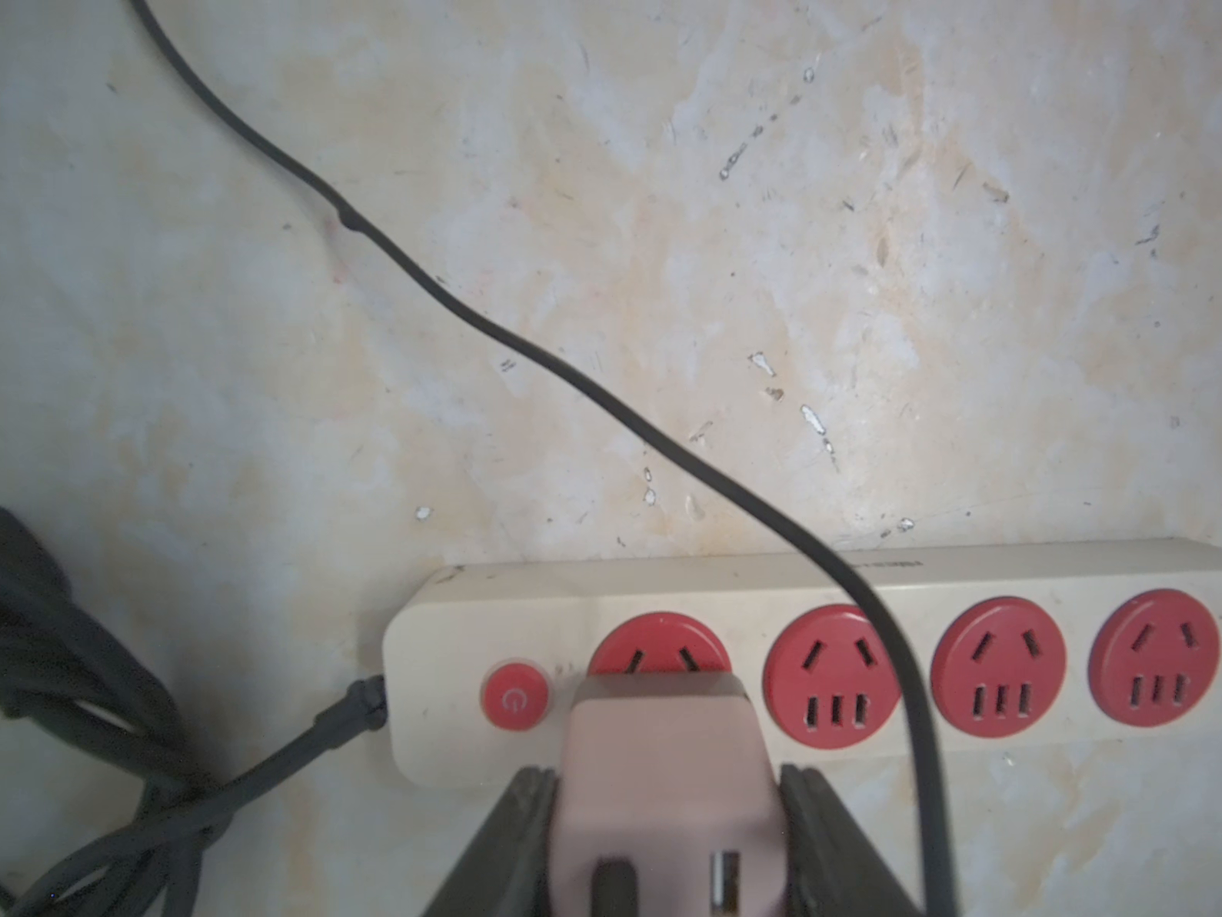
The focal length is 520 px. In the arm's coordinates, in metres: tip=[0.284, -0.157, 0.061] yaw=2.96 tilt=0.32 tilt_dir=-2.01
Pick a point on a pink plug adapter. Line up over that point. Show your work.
Pink plug adapter: at (665, 768)
Going straight down, the gripper lands at: (650, 778)
Gap right in the image ≈ 0.001 m
Gap up in the image ≈ 0.009 m
Image right, in the arm's axes = (cos(yaw), sin(yaw)) = (cos(2.96), sin(2.96)) = (-0.984, 0.181)
Image up, in the arm's axes = (-sin(yaw), cos(yaw)) = (-0.181, -0.984)
Move = gap right * image right + gap up * image up = 0.001 * (-0.984, 0.181) + 0.009 * (-0.181, -0.984) = (-0.003, -0.009) m
Target = tip + move = (0.284, -0.157) + (-0.003, -0.009) = (0.281, -0.166) m
Length of the move = sqrt((-0.003)^2 + (-0.009)^2) = 0.009 m
Lined up already (within 0.02 m)? 0.009 < 0.02, so yes
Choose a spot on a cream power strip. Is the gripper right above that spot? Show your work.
Cream power strip: at (1013, 580)
Going straight down, the gripper lands at: (650, 778)
Gap right in the image ≈ 0.094 m
Gap up in the image ≈ 0.022 m
Image right, in the arm's axes = (cos(yaw), sin(yaw)) = (cos(2.96), sin(2.96)) = (-0.984, 0.181)
Image up, in the arm's axes = (-sin(yaw), cos(yaw)) = (-0.181, -0.984)
Move = gap right * image right + gap up * image up = 0.094 * (-0.984, 0.181) + 0.022 * (-0.181, -0.984) = (-0.096, -0.005) m
Target = tip + move = (0.284, -0.157) + (-0.096, -0.005) = (0.188, -0.162) m
Length of the move = sqrt((-0.096)^2 + (-0.005)^2) = 0.096 m
Lined up (within 0.02 m)? 0.096 >= 0.02, so no
